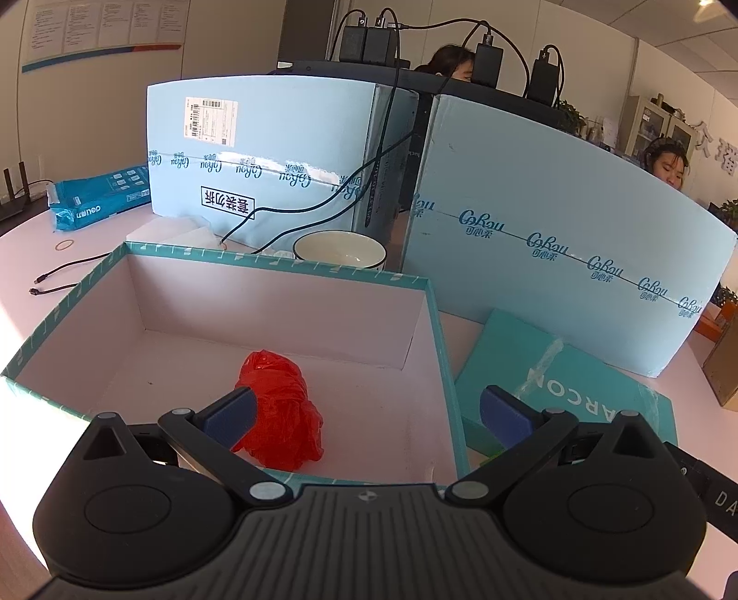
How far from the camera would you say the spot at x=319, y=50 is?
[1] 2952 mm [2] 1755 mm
1
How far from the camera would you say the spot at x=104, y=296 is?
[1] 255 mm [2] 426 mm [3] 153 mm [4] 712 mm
1
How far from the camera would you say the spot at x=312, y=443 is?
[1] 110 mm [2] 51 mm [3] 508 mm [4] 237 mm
4
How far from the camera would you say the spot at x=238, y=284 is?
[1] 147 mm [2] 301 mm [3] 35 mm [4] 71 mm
2
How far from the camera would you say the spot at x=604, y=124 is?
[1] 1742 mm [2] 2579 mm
2
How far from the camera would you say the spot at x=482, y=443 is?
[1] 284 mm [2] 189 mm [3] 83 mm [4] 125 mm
1
